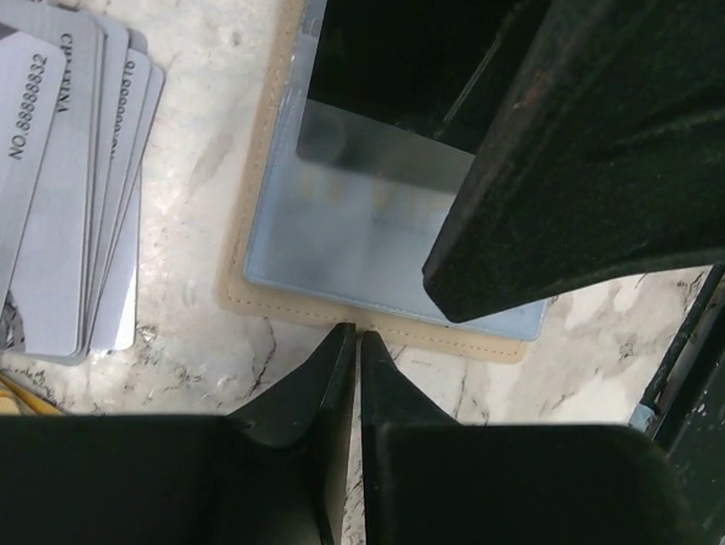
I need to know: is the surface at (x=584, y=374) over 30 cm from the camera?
nope
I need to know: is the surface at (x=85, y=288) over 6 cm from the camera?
yep
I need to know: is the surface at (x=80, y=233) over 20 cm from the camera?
nope
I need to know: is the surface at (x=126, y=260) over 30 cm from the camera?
nope
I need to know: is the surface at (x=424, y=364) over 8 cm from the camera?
yep
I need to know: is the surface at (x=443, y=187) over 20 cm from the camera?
nope
